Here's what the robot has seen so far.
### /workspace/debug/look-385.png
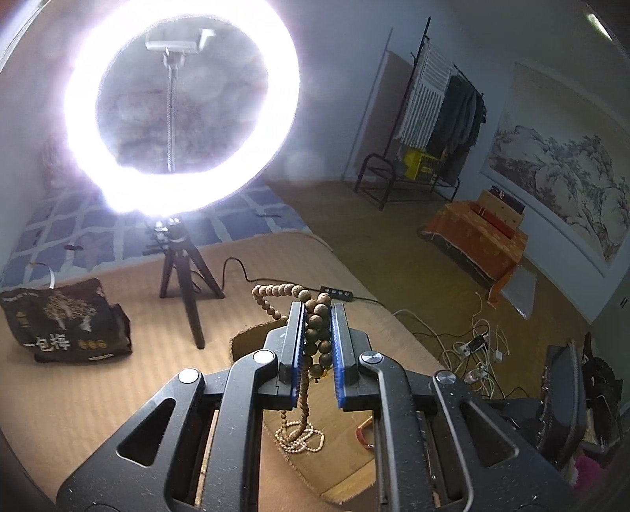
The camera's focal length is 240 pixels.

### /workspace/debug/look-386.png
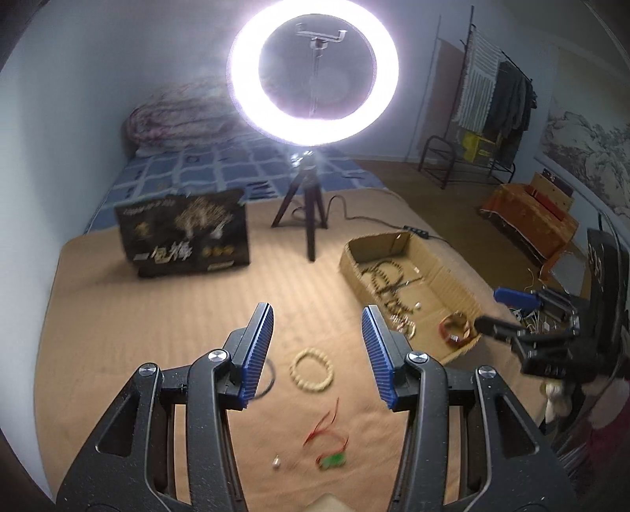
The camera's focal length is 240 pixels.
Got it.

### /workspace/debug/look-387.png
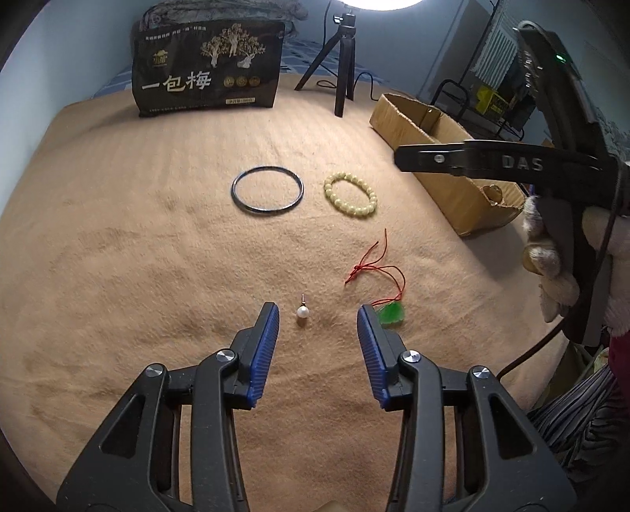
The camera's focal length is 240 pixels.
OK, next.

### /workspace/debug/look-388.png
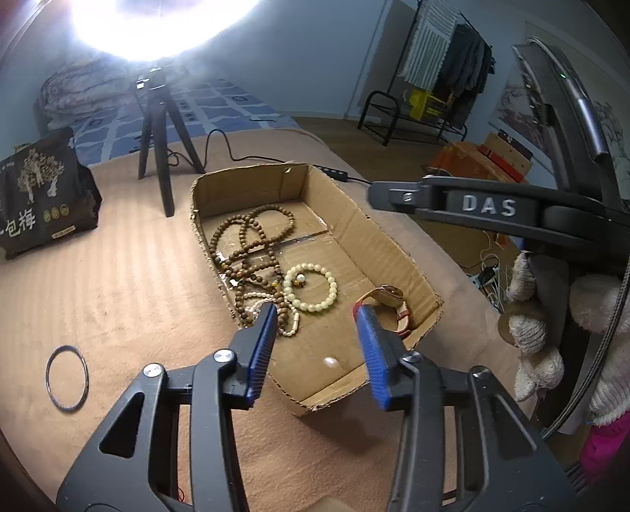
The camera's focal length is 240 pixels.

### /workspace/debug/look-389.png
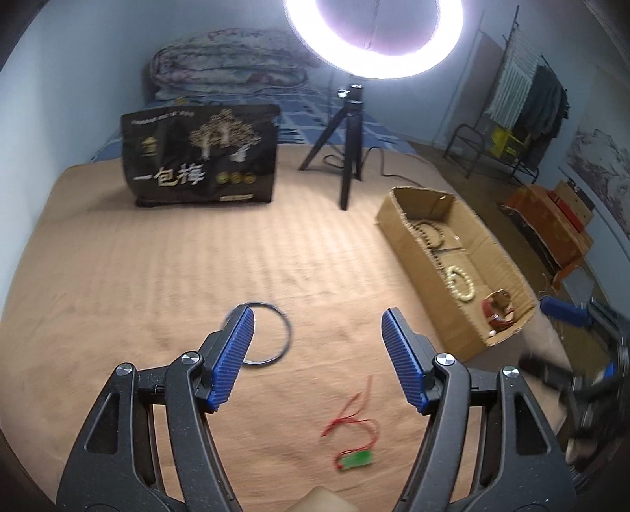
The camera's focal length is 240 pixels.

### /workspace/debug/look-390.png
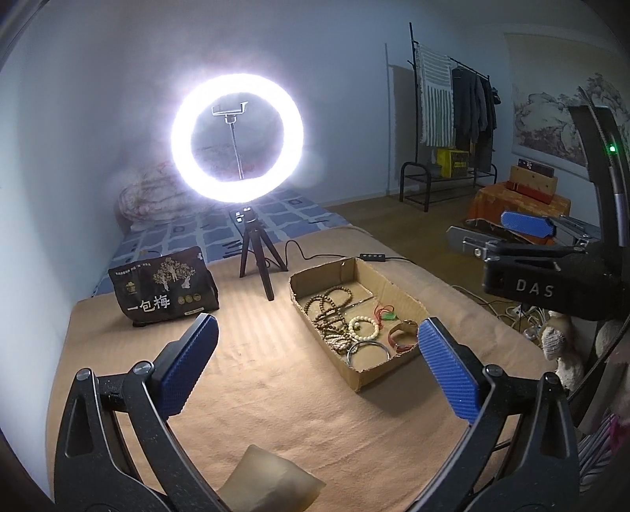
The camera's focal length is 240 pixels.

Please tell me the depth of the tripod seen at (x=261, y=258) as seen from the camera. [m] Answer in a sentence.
The depth is 0.52 meters.
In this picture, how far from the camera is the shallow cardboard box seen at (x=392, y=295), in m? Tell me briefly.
Approximately 0.44 meters.
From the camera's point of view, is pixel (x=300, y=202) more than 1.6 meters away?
no
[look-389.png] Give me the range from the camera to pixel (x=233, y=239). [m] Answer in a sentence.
Its depth is about 0.30 meters.
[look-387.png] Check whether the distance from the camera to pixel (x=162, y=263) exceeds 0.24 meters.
no
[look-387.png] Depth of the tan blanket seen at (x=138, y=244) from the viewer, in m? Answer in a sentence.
I'd estimate 0.16 meters.
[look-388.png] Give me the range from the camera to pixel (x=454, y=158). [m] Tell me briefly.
About 1.30 meters from the camera.
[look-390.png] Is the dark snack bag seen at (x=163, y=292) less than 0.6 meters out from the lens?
yes
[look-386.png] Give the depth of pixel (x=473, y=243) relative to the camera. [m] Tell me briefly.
Estimated at 1.19 meters.
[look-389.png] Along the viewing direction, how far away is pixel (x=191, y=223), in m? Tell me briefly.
0.30 meters, roughly.
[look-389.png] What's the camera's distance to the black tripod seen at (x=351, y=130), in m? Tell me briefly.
Somewhere near 0.34 meters.
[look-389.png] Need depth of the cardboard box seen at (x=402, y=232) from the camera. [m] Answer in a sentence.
That's 0.30 meters.
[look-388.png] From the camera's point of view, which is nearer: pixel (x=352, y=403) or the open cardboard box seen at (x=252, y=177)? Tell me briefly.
Pixel (x=352, y=403), it seems.
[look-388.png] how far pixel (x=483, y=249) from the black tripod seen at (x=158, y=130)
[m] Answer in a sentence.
I'd say 1.34 meters.
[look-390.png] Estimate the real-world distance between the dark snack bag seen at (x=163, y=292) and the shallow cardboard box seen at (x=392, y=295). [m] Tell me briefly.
Roughly 0.47 meters.
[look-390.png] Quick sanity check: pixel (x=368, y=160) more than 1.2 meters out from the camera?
yes
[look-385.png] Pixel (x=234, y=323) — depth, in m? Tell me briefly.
0.39 meters, roughly.
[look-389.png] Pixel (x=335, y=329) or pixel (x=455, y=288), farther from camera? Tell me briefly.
Pixel (x=455, y=288), I'd say.
